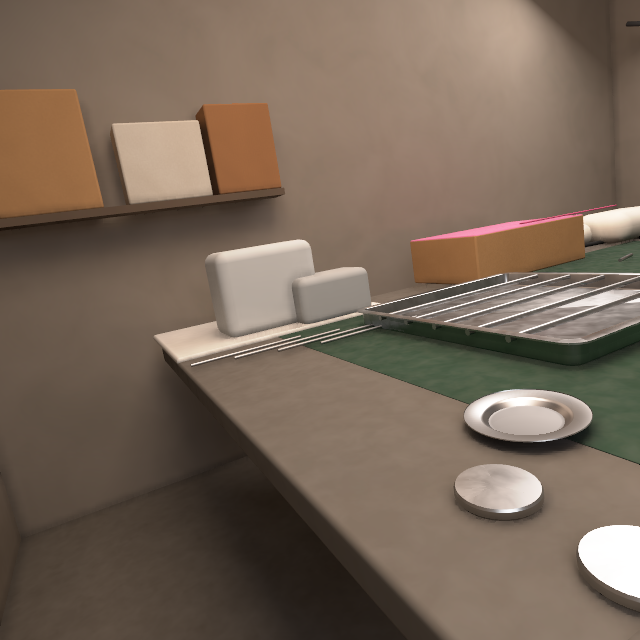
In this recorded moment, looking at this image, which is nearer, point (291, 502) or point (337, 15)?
point (291, 502)

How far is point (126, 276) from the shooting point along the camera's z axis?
6.657 feet

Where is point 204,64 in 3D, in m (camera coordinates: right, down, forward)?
(-0.522, -1.154, 2.089)

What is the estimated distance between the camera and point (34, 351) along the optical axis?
6.234 ft

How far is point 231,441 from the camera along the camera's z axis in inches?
91.41

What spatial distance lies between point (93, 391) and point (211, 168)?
1106 millimetres

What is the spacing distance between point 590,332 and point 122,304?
5.836 ft

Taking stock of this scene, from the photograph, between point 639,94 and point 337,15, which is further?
point 639,94

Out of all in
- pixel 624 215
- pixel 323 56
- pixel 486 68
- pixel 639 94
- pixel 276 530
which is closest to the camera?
pixel 276 530

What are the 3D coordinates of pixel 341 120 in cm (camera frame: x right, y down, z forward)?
(11.3, -104.5, 242.2)

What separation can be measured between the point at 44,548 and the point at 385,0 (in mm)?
3057

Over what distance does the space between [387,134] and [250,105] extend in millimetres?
852

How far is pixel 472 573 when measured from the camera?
438 millimetres

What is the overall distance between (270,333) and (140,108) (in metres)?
1.182

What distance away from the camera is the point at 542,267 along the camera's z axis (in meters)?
2.163

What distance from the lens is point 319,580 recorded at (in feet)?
4.739

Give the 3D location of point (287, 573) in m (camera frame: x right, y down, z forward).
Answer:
(-0.105, 0.820, 1.497)

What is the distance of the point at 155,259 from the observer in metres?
2.076

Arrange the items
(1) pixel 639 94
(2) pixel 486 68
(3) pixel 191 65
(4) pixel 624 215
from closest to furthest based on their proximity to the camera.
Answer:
1. (3) pixel 191 65
2. (4) pixel 624 215
3. (2) pixel 486 68
4. (1) pixel 639 94

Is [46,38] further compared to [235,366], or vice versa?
[46,38]

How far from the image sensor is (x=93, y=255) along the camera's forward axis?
1.963m

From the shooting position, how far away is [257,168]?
2.093 meters

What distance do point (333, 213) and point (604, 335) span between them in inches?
68.47
